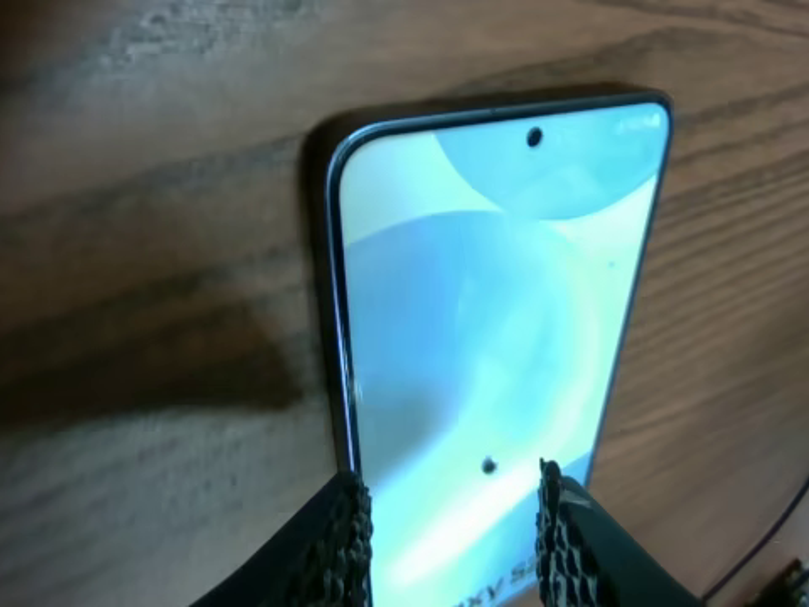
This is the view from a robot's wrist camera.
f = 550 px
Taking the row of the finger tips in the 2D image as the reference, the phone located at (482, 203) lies above it.
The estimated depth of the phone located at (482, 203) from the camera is 9 centimetres.
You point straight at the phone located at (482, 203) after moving 0 centimetres to the right and 5 centimetres up.
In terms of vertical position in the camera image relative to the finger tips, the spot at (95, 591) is further down.
